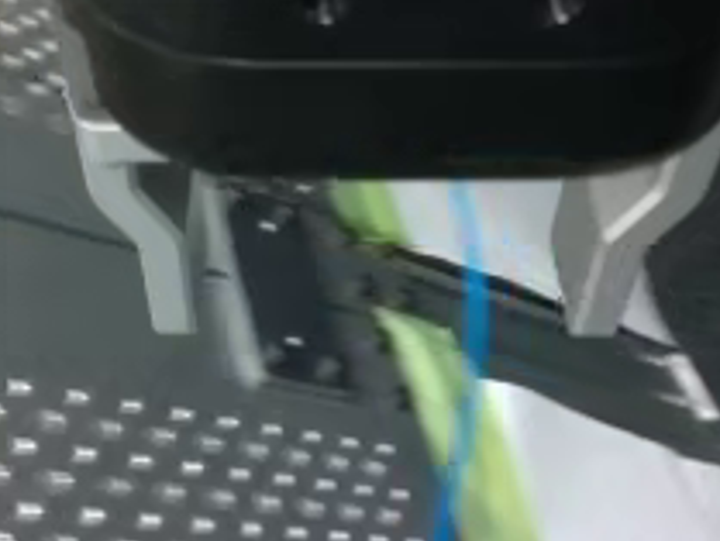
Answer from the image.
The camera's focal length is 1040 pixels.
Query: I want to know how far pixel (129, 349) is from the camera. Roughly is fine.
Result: It's 35 cm away.
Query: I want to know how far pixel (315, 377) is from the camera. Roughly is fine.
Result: It's 40 cm away.
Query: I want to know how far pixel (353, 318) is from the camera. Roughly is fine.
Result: It's 45 cm away.
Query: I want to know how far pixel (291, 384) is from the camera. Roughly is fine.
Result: It's 39 cm away.
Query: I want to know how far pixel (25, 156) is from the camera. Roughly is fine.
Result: It's 37 cm away.
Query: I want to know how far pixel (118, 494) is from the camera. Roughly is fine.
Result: It's 31 cm away.
